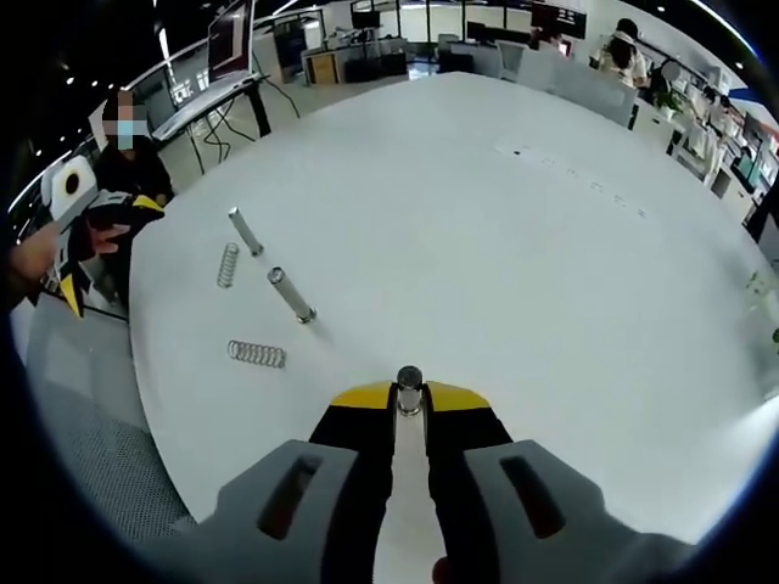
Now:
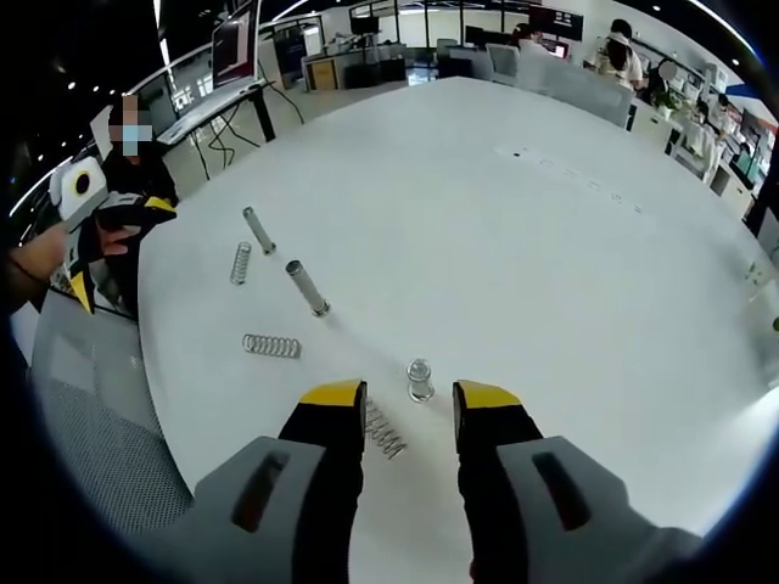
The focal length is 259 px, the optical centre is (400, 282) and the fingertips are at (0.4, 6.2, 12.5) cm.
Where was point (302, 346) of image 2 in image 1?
[287, 354]
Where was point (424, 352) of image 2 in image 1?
[415, 357]
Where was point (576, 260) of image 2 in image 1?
[578, 265]
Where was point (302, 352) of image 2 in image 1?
[287, 361]
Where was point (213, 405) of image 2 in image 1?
[199, 413]
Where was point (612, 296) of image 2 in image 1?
[614, 303]
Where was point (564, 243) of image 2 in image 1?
[566, 247]
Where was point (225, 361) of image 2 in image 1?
[212, 367]
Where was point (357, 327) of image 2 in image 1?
[344, 334]
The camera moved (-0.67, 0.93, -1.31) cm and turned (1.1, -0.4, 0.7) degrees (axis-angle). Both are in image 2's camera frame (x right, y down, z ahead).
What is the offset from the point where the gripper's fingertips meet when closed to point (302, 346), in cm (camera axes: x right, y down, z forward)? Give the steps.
Match in image 1: (287, 354)
Lens distortion: too large to triangulate
Estimated depth ≈ 19.7 cm
Right of the camera ≈ -8.1 cm
Down from the camera ≈ 5.3 cm
Offset = (right, down, depth) − fingertips = (-8.1, 5.3, 19.7) − (0.4, 6.2, 12.5) = (-8.5, -0.9, 7.2) cm
Between the fingers? no
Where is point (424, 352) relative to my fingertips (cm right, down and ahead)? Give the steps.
Match in image 1: (415, 357)
Lens distortion: too large to triangulate
Estimated depth ≈ 18.8 cm
Right of the camera = (x − centre x) × depth ÷ focal length = (424 − 400) × 18.8 ÷ 259 = 1.7 cm
Down from the camera = (y − centre y) × depth ÷ focal length = (352 − 282) × 18.8 ÷ 259 = 5.1 cm
Offset = (right, down, depth) − fingertips = (1.7, 5.1, 18.8) − (0.4, 6.2, 12.5) = (1.3, -1.1, 6.3) cm
Between the fingers? no
